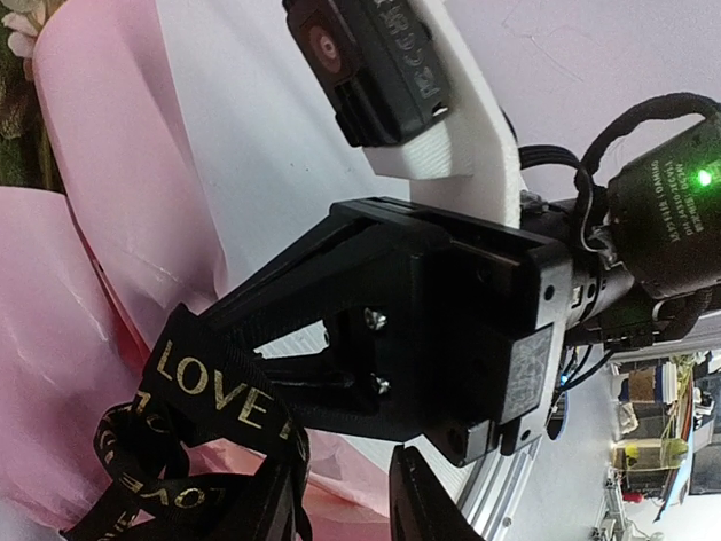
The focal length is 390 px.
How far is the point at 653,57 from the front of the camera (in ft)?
1.199

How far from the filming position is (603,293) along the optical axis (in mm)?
139

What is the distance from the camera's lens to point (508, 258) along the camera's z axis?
0.090 metres

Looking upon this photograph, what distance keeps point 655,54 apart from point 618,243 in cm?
47.6

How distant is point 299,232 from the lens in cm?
25.8

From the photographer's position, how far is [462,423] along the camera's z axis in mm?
100

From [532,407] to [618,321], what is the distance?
0.372 ft

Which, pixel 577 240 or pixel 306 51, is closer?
pixel 306 51

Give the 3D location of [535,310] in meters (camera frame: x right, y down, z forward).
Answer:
(0.041, 0.009, 0.084)

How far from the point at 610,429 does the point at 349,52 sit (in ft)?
2.936

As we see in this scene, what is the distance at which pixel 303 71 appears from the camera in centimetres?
28.8

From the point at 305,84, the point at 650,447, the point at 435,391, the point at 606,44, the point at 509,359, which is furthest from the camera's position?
the point at 650,447

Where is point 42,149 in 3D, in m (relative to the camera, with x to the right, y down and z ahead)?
(-0.130, -0.049, 0.118)

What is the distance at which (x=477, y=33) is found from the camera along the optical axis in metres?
0.474

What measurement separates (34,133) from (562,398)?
1.985 feet

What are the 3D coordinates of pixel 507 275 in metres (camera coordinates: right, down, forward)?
(0.035, 0.001, 0.089)

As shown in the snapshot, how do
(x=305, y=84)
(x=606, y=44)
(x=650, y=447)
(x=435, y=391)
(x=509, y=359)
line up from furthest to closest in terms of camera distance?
(x=650, y=447) > (x=606, y=44) > (x=305, y=84) > (x=435, y=391) > (x=509, y=359)

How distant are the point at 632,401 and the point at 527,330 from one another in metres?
0.855

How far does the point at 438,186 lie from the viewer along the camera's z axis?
0.124 metres

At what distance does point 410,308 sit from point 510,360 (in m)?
0.029

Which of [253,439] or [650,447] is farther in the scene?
[650,447]

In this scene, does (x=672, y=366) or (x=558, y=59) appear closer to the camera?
(x=558, y=59)

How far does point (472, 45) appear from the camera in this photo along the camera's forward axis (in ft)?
1.599
